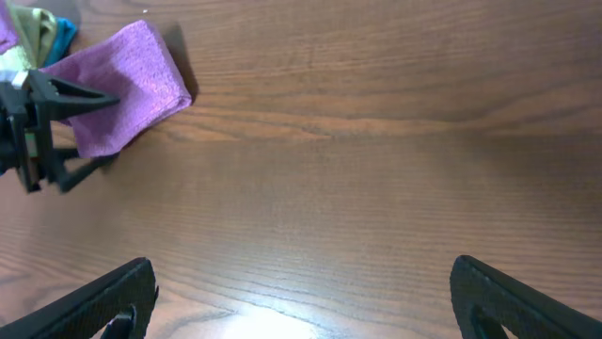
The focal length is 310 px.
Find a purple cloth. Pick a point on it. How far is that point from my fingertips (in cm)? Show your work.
Where the fingertips would meet: pixel (297, 280), depth ≈ 9.5 cm
Purple cloth: pixel (126, 66), depth ≈ 37.2 cm
Ahead = object depth - fingertip depth = 37.2 - 9.5 = 27.7 cm
Right of the fingertips ≈ -21.1 cm
Down from the fingertips ≈ -16.0 cm
Distance = √(ahead² + right² + down²) = √(27.7² + (-21.1)² + (-16.0)²) = 38.3 cm
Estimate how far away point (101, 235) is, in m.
0.379
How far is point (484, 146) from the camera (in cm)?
26.7
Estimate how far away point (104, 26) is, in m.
0.478
